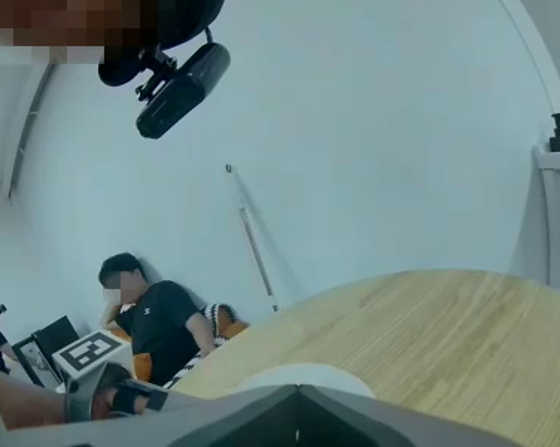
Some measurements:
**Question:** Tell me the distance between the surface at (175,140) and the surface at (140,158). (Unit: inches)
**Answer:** 9.7 in

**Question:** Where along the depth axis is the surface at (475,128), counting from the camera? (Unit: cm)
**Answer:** 53.5 cm

